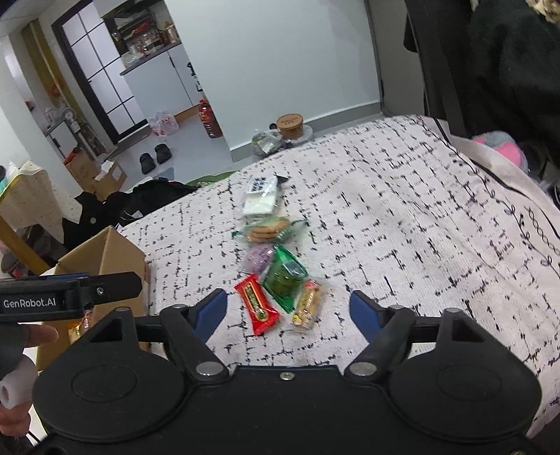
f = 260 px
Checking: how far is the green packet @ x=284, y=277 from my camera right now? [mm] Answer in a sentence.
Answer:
The estimated depth of the green packet @ x=284, y=277 from the camera is 260 millimeters.
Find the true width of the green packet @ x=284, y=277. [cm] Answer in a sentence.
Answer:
Measured across, the green packet @ x=284, y=277 comes to 3.8 centimeters.
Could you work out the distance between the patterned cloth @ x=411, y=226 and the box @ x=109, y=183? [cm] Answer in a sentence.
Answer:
Measured in 3D, the distance from the patterned cloth @ x=411, y=226 to the box @ x=109, y=183 is 199.8 centimeters.
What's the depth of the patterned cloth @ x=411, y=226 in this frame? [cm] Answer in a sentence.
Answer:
From the viewpoint of this photo, the patterned cloth @ x=411, y=226 is 25.9 centimeters away.
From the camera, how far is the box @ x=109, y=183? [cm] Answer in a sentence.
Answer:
The estimated depth of the box @ x=109, y=183 from the camera is 159.3 centimeters.
